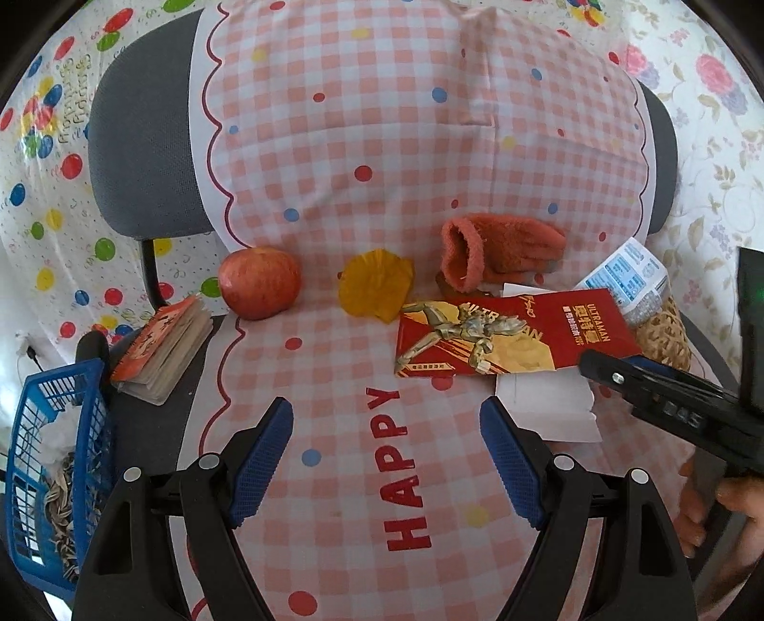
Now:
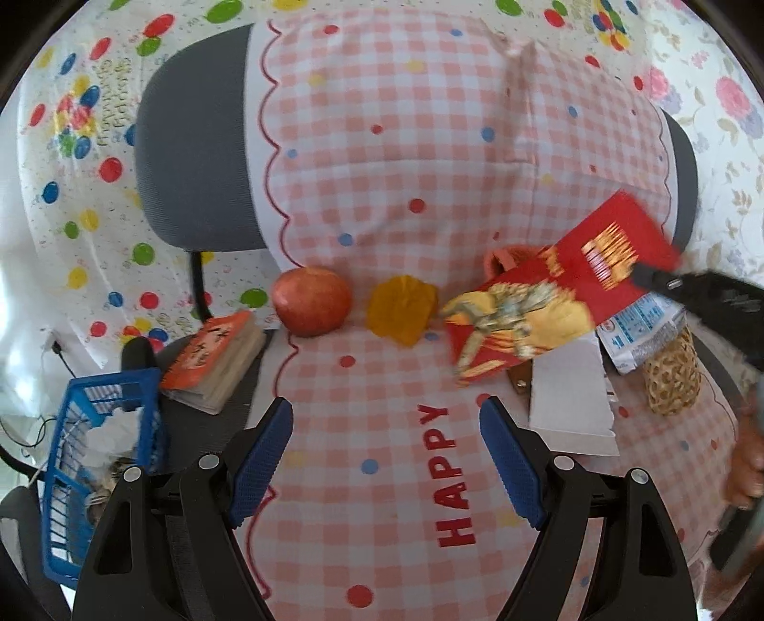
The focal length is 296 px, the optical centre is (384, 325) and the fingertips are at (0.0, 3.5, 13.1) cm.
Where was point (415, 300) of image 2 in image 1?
[368, 277]
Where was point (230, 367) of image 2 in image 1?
[175, 355]
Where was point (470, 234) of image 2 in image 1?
[423, 202]
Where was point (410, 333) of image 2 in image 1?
[361, 312]
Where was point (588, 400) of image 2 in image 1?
[565, 382]
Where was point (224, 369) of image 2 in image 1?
[168, 357]
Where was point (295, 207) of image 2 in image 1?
[238, 184]
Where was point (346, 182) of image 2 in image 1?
[289, 154]
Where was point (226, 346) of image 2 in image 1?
[170, 333]
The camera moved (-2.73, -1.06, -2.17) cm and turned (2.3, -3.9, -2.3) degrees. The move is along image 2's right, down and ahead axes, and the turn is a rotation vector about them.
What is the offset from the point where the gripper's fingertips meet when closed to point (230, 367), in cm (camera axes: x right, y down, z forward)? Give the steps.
In image 1: (175, 355)
Lens distortion: too large to triangulate
Estimated depth ≈ 23.6 cm
Right of the camera ≈ -13.7 cm
Down from the camera ≈ 3.7 cm
Offset = (right, down, depth) - fingertips = (-13.7, 3.7, 23.6) - (0.0, 3.5, 13.1) = (-13.7, 0.2, 10.5) cm
Would the fingertips close on that exact spot? no
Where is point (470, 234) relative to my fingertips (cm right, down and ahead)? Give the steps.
In image 1: (423, 202)
Lens distortion: too large to triangulate
Estimated depth ≈ 27.9 cm
Right of the camera ≈ 8.7 cm
Down from the camera ≈ -9.1 cm
Offset = (right, down, depth) - fingertips = (8.7, -9.1, 27.9) - (0.0, 3.5, 13.1) = (8.7, -12.6, 14.8) cm
Would the fingertips close on that exact spot? no
